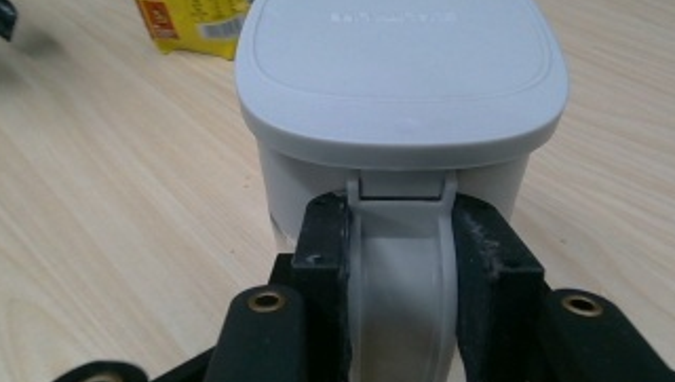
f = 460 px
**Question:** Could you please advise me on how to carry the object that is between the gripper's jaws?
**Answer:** Please keep a firm grip on its handle and hold it level, in case there is something inside that could spill.

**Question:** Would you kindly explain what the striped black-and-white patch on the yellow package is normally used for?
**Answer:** It looks like a barcode, which is normally scanned to identify a product, for example at a checkout.

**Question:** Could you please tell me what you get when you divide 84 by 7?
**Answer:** Dividing 84 by 7 gives 12.

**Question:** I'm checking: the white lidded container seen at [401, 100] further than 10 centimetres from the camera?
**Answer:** no

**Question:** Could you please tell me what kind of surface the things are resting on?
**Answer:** A light wood-grain surface.

